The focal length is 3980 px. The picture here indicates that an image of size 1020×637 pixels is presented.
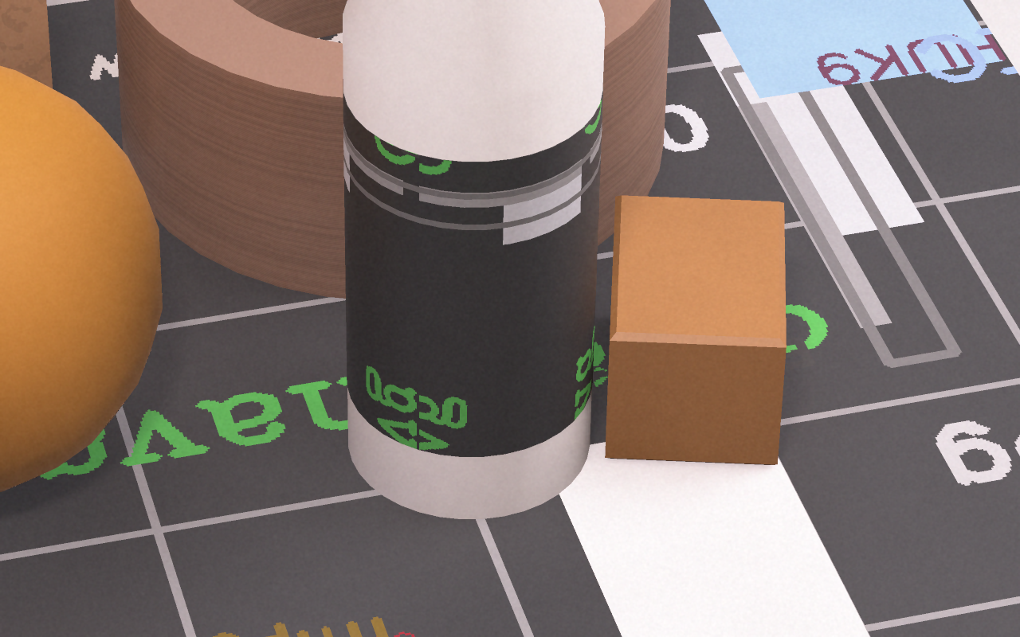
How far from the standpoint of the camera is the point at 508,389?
706 mm

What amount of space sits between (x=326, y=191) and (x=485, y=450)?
72 mm

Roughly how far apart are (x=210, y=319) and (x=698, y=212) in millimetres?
98

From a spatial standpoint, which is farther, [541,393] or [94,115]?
[94,115]

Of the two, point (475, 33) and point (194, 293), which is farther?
point (194, 293)

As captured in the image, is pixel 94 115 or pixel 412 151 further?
pixel 94 115

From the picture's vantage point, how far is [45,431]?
69.6cm

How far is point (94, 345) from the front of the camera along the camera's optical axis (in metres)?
0.693

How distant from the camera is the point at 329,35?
844mm

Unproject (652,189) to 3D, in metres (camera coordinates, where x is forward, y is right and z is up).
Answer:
(0.803, 0.029, 0.026)

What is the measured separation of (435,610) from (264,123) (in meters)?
0.106

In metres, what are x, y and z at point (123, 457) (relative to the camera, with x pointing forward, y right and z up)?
(0.736, -0.071, -0.026)

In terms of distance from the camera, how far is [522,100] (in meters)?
0.667

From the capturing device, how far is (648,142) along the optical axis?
31.17 inches

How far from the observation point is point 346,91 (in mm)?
685

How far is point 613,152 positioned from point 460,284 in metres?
0.096

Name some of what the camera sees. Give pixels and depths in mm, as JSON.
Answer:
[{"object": "block", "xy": [696, 330], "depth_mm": 719}]

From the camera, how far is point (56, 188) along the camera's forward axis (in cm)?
68.9
